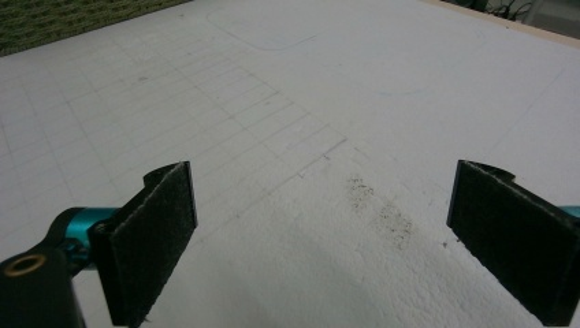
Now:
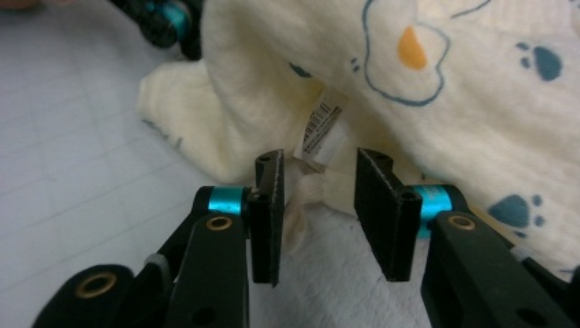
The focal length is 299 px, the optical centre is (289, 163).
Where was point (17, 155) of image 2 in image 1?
[46, 193]
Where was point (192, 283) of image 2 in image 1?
on the gripper
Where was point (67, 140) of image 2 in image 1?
[79, 178]
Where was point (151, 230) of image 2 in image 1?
hidden
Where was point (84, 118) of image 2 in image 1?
[89, 163]
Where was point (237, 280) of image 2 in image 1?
on the gripper
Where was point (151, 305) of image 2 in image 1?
on the gripper
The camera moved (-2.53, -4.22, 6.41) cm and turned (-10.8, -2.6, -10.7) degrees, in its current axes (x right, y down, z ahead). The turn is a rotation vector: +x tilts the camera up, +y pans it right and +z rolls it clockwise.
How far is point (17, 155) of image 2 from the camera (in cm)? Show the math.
Same point in image 1: (46, 193)
Lens distortion: small
Without the rotation = (46, 193) rotated by (10.8, 2.6, 10.7) degrees = (69, 93)
Disparity in y = 93 − 155 = -62 px
Pixels from centre = 93 − 163 = -70 px
Depth = (focal length × move down − pixels from centre × move ahead) / disparity = (299 × (-4.22) − (-70) × 6.41) / (-62) = (-1261.78 − (-448.7)) / (-62) = -813.08 / (-62) = 13.1 cm
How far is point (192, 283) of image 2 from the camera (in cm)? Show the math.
Same point in image 1: it moves with the camera, so can't triangulate
Estimated depth ≈ 4.9 cm
